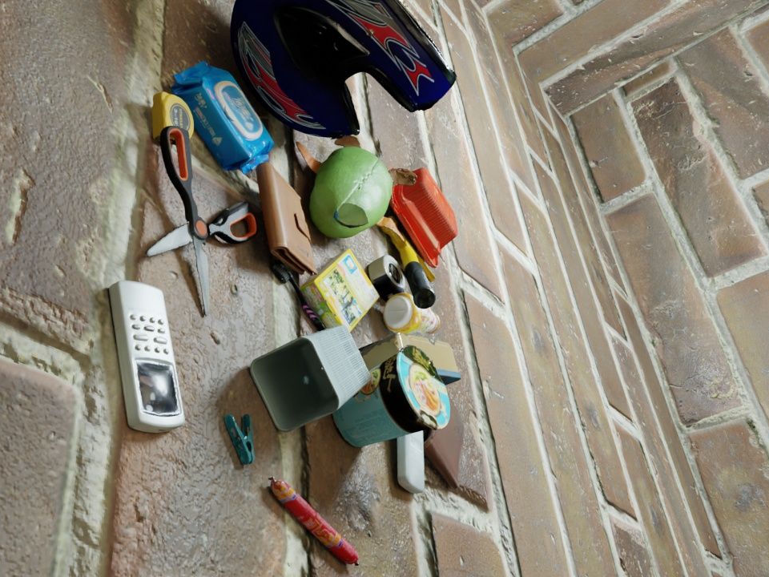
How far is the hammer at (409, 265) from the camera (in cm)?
115.4
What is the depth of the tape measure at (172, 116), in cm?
88.4
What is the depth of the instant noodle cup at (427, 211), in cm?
132.9
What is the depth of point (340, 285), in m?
1.020
